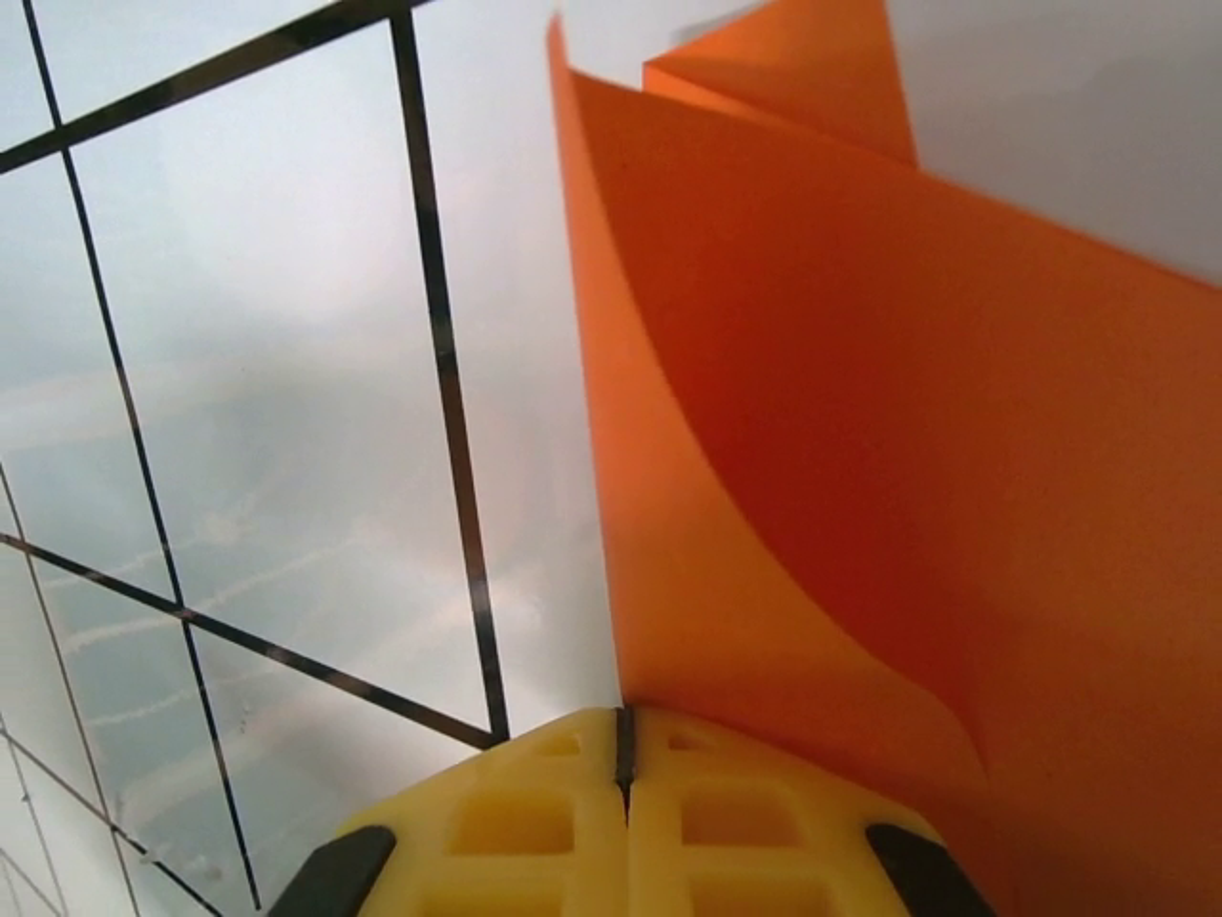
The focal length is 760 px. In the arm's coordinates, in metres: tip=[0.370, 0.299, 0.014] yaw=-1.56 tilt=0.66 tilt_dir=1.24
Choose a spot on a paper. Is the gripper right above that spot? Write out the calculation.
Paper: pixel (900, 478)
Going straight down, the gripper lands at: (638, 735)
Offset right in the picture ≈ 0.029 m
Offset up in the picture ≈ 0.039 m
Picture right, in the arm's axes = (cos(yaw), sin(yaw)) = (cos(-1.56), sin(-1.56)) = (0.011, -1.000)
Picture up, in the arm's axes = (-sin(yaw), cos(yaw)) = (1.000, 0.011)
Move = offset right · picture right + offset up · picture up = 0.029 · (0.011, -1.000) + 0.039 · (1.000, 0.011) = (0.039, -0.029) m
Target = tip + move = (0.370, 0.299) + (0.039, -0.029) = (0.409, 0.270) m
Length of the move = √(0.039² + (-0.029)²) = 0.049 m
Lined up (within 0.02 m)? 0.049 ≥ 0.02, so no
